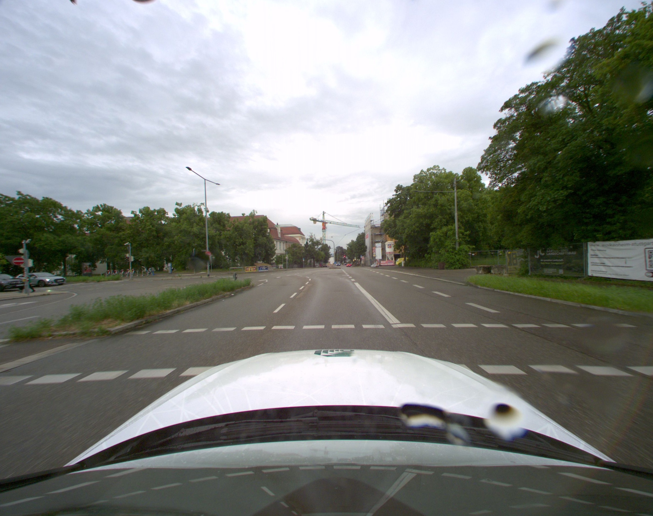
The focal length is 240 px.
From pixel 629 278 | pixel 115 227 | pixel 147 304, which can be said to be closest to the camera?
pixel 147 304

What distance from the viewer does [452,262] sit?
29057 mm

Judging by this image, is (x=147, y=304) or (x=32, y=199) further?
(x=32, y=199)

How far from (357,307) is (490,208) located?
42.9 ft

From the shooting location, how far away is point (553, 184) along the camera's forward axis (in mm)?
12130

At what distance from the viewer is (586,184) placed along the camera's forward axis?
11.3 meters

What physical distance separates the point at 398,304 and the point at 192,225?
48.3 meters

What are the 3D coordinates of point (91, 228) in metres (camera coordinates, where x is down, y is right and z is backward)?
(-5.82, -50.54, -51.42)

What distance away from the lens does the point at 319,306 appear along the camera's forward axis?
808cm

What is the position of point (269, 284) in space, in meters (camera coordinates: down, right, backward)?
(1.91, -4.34, -17.26)

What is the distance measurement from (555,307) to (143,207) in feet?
225

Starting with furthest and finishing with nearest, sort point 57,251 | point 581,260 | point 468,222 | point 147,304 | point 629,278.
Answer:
point 57,251 > point 468,222 > point 581,260 > point 629,278 > point 147,304

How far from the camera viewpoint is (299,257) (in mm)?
78104

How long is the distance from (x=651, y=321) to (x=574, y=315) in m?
1.34

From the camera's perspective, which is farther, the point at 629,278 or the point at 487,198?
the point at 487,198

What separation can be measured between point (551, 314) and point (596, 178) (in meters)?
9.28

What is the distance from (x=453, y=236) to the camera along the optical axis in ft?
97.3

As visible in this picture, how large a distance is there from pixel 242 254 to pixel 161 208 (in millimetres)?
18243

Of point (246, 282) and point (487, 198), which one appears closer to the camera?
point (246, 282)

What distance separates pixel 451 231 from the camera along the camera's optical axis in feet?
97.9

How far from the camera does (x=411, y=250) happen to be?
124 ft

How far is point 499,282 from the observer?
12.2 metres

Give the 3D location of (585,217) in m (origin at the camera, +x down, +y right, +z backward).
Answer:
(-1.88, 12.49, -12.00)
